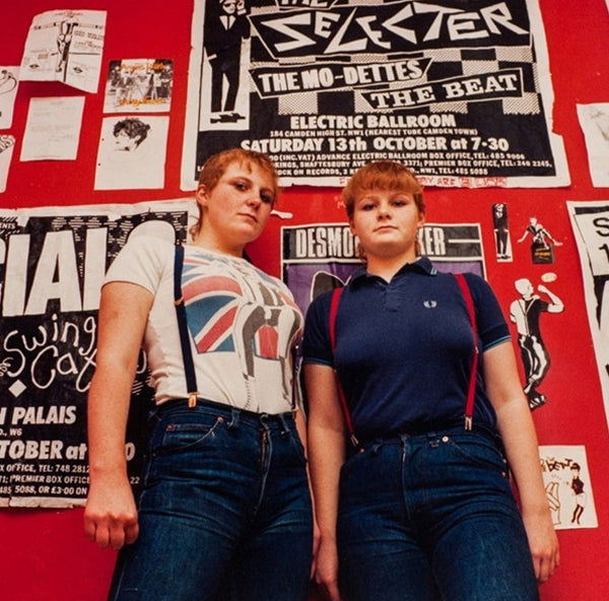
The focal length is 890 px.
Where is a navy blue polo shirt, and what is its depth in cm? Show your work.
Pixel: (406, 348)
Opposite edges: (305, 348), (508, 338)
Size in pixels = sqrt((508 - 305)^2 + (348 - 338)^2) = 203 px
Actual size ≈ 46.3 cm
Depth = focal length * actual size / size in pixels = 890 * 46.3 / 203 = 203.0 cm
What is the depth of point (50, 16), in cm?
276.9
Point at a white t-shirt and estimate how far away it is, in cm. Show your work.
Pixel: (216, 325)
Opposite edges: (127, 244), (291, 394)
Size in pixels = sqrt((291 - 127)^2 + (394 - 244)^2) = 222 px
Actual size ≈ 49.2 cm
Depth = focal length * actual size / size in pixels = 890 * 49.2 / 222 = 197.2 cm
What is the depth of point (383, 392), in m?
1.986
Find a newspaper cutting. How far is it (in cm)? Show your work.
Pixel: (65, 48)
Opposite edges: (19, 73), (105, 26)
Size in pixels = sqrt((105 - 19)^2 + (73 - 26)^2) = 98 px
Actual size ≈ 29.8 cm
Depth = focal length * actual size / size in pixels = 890 * 29.8 / 98 = 270.6 cm
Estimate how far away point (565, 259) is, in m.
2.446
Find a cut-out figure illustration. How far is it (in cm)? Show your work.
Pixel: (533, 335)
Opposite edges: (530, 280), (535, 408)
Size in pixels = sqrt((535 - 530)^2 + (408 - 280)^2) = 128 px
Actual size ≈ 34.3 cm
Depth = focal length * actual size / size in pixels = 890 * 34.3 / 128 = 238.5 cm
